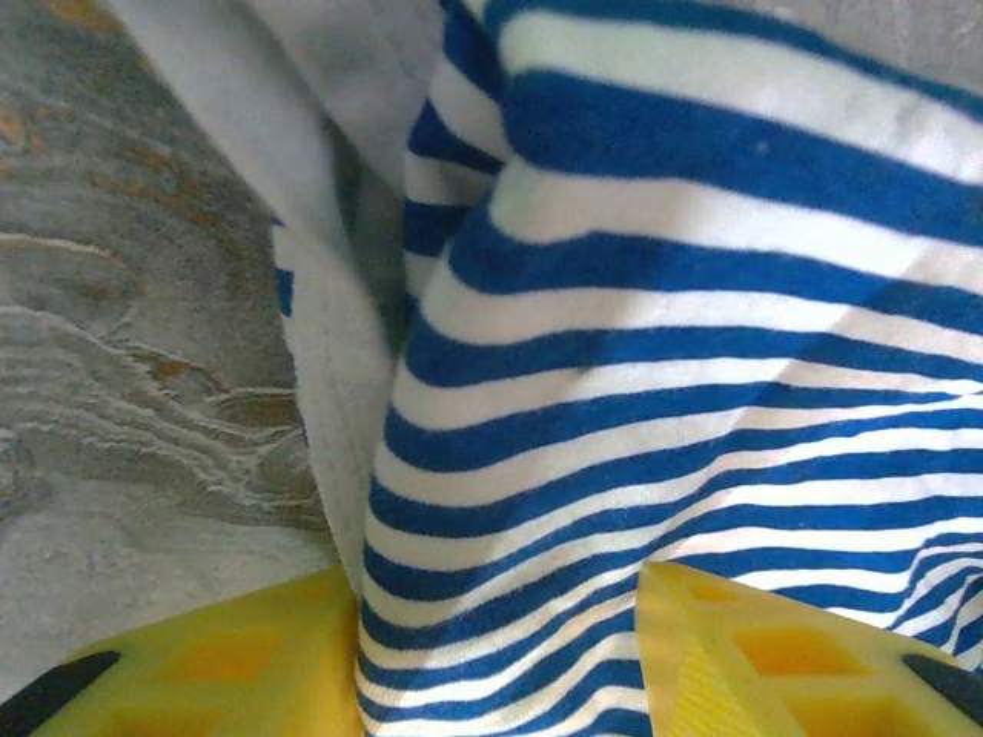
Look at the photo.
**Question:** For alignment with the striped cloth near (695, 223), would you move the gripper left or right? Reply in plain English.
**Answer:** To line up with the striped cloth, the gripper must shift right.

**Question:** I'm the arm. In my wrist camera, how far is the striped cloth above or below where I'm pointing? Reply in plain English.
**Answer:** Aligning the fingers with the striped cloth, as seen in the wrist camera, takes a vertical move of 5.8 cm up.

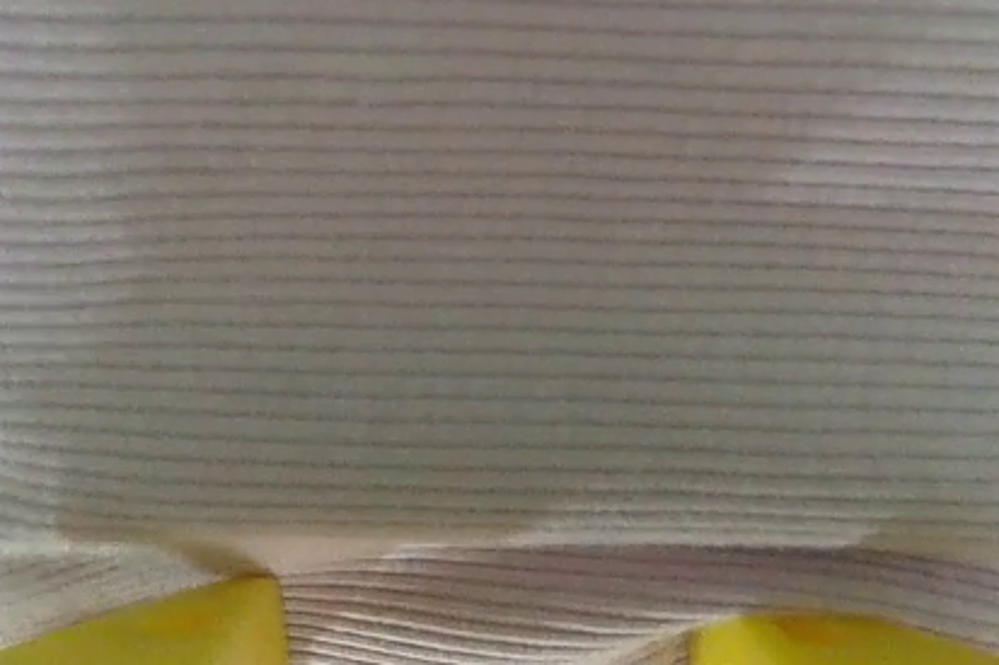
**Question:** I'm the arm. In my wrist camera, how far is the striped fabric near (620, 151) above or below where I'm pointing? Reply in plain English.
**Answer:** Aligning the fingers with the striped fabric, as seen in the wrist camera, takes a vertical move of 5.1 cm up.

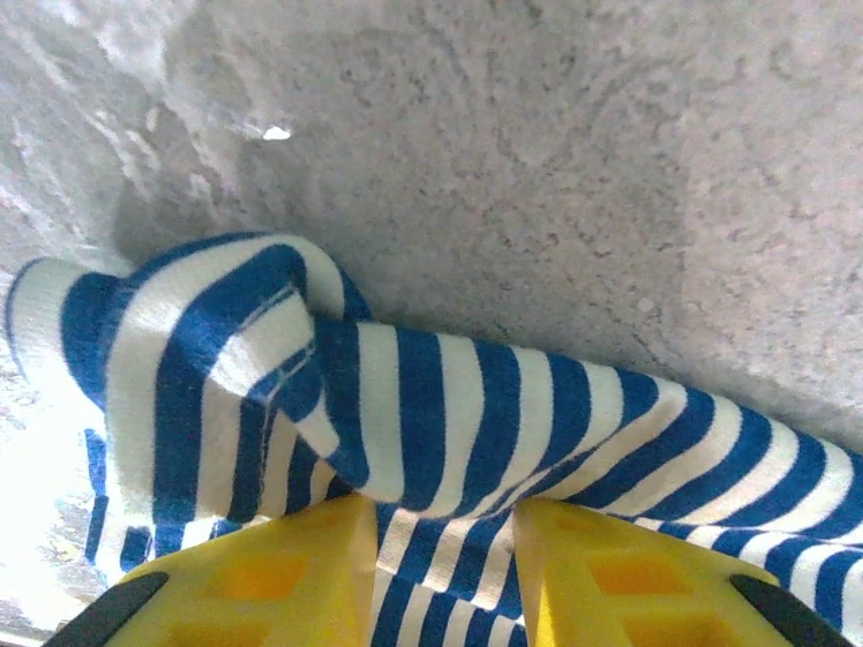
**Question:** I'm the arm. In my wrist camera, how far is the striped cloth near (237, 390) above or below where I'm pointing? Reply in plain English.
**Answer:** Aligning the fingers with the striped cloth, as seen in the wrist camera, takes a vertical move of 4.0 cm up.

